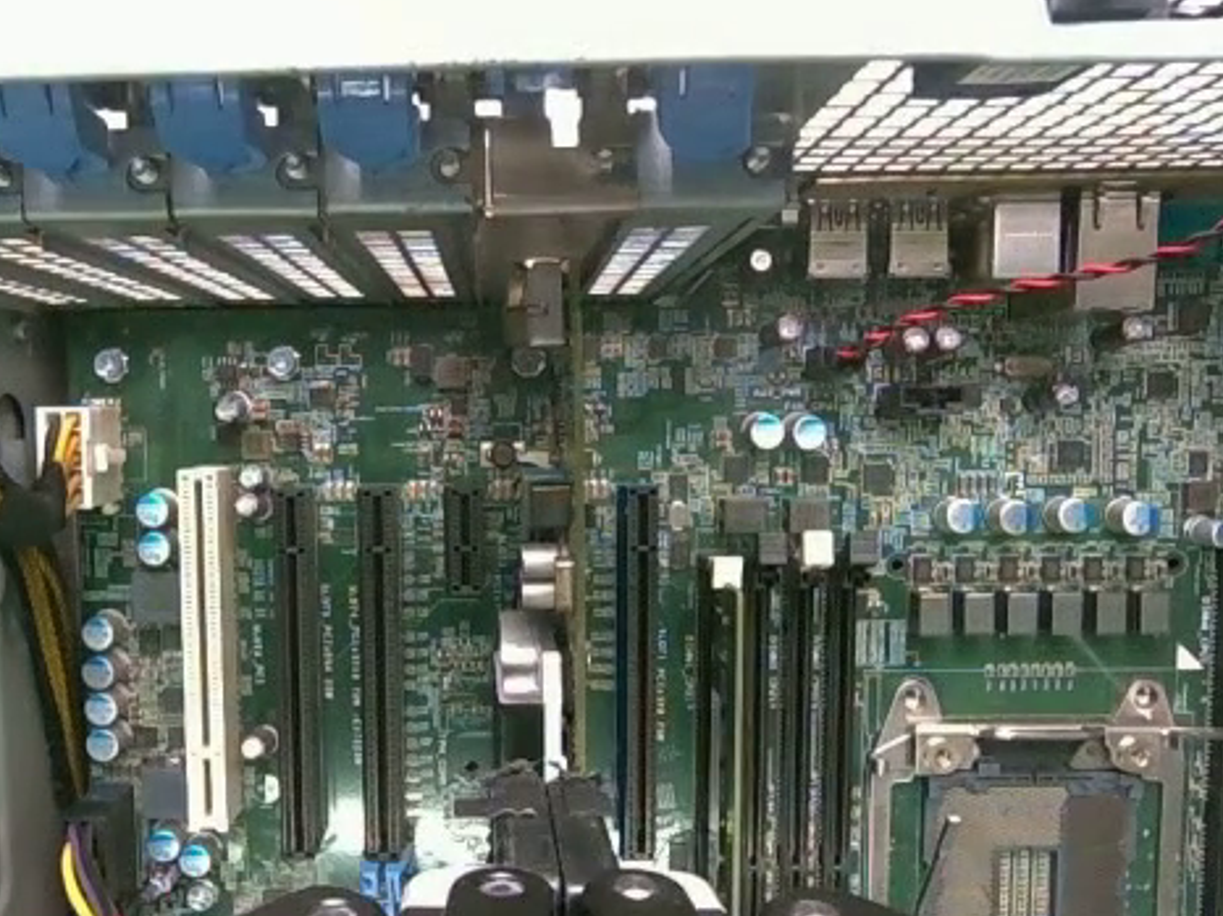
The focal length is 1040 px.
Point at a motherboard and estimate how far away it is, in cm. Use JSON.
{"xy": [867, 625], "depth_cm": 24.8}
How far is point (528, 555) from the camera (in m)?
0.197
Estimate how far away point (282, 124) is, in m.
0.133
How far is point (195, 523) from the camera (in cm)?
23.7
